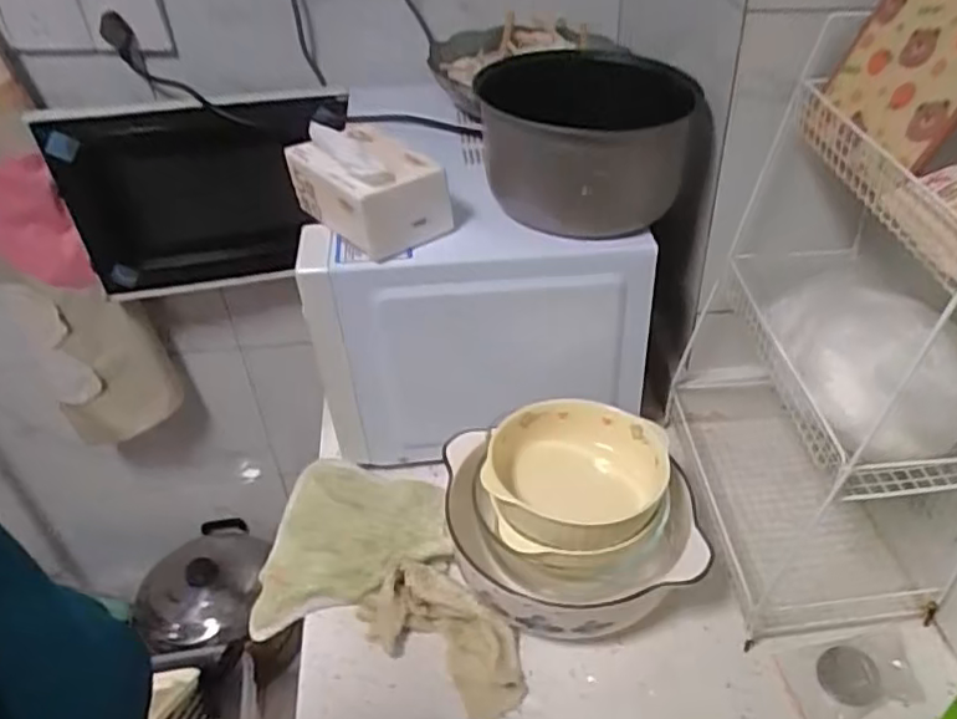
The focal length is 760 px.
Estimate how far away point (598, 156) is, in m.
0.671
